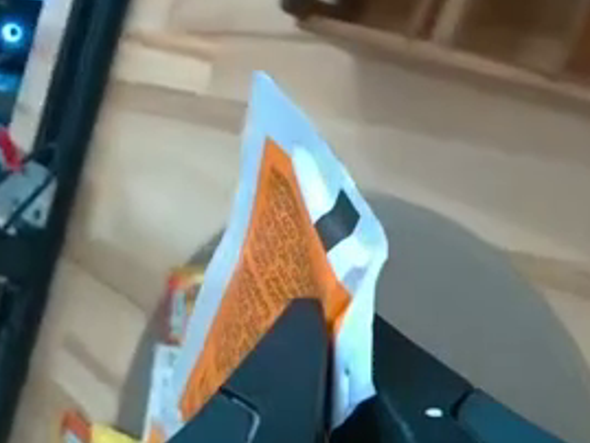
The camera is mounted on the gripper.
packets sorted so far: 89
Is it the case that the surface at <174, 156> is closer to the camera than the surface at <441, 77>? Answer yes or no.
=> No.
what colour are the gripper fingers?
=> The gripper fingers are black.
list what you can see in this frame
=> I can see a packet held in the gripper, a few more packets below it, a grey round surface, a wooden table, part of a wooden tray and some dark equipment at the left.
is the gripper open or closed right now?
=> Closed on a packet.
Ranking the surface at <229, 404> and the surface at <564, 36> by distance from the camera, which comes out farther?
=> The surface at <564, 36>.
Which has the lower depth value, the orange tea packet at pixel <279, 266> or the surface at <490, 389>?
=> The orange tea packet at pixel <279, 266>.
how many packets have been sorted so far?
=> 89 packets have been sorted so far.
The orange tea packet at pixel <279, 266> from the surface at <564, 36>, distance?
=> About 26.3 cm.
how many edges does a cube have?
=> A cube has 12 edges.
